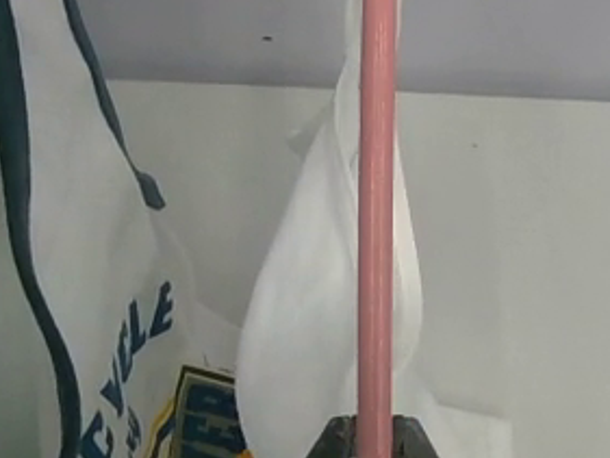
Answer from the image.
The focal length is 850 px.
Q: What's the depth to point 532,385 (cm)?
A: 56.4 centimeters
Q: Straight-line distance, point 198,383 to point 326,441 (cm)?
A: 33.0 centimeters
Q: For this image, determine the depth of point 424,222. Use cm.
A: 61.4 centimeters
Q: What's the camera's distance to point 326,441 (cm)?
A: 12.7 centimeters
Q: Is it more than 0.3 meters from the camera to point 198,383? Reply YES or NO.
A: YES
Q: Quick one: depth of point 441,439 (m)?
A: 0.538 meters
